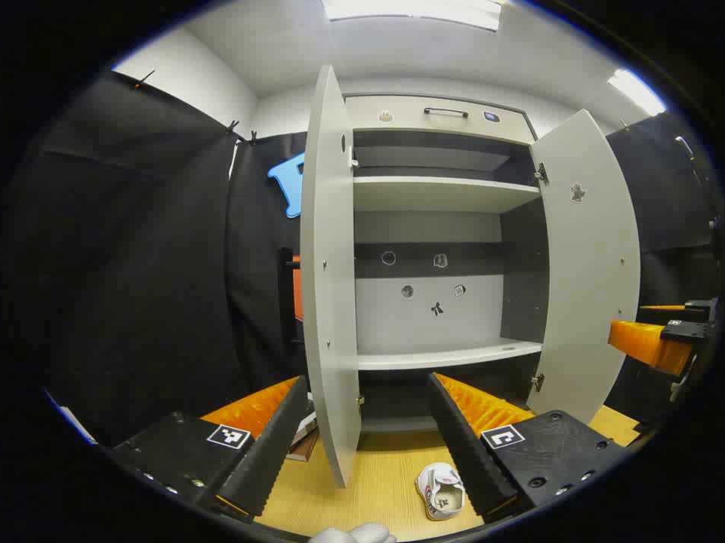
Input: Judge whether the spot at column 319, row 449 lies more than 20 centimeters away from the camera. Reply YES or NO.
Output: YES
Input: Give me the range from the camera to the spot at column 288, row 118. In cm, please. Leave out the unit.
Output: 106.0
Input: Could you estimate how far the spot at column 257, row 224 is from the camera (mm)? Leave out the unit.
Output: 872
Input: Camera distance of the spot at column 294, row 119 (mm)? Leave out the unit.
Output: 1054
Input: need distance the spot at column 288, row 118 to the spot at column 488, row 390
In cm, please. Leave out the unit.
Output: 166.3
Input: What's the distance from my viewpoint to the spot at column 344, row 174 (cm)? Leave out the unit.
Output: 34.6
